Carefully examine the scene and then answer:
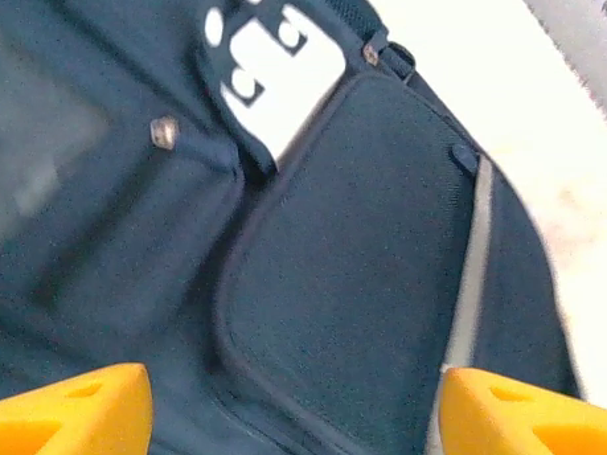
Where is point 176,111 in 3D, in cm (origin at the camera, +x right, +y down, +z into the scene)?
(-6.3, -5.7, 25.2)

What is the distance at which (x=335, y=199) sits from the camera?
276 mm

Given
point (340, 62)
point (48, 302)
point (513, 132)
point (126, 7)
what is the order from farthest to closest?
point (513, 132)
point (340, 62)
point (126, 7)
point (48, 302)

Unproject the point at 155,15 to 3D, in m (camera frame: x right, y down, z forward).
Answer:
(-0.076, -0.109, 0.261)

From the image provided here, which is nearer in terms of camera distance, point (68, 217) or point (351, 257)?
point (68, 217)

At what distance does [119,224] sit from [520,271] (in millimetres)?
234

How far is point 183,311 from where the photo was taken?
21.9 centimetres

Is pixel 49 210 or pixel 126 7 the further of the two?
pixel 126 7

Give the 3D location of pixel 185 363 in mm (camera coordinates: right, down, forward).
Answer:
(-47, 54, 210)

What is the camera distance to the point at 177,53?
10.28 inches

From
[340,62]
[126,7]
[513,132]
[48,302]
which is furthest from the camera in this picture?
[513,132]

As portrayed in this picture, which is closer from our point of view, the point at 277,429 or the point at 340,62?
the point at 277,429

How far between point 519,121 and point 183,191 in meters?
0.394

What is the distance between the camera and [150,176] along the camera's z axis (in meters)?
0.237

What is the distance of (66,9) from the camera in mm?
242

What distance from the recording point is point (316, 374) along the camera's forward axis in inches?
9.03

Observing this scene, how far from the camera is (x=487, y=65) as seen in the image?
52.5 centimetres

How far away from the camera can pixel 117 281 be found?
21.0 centimetres

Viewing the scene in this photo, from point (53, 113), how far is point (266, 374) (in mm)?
145

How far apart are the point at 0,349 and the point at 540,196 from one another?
1.476 feet

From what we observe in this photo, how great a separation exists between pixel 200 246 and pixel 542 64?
51.1 centimetres

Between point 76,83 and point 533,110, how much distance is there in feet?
1.512

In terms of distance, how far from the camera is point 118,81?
243 mm
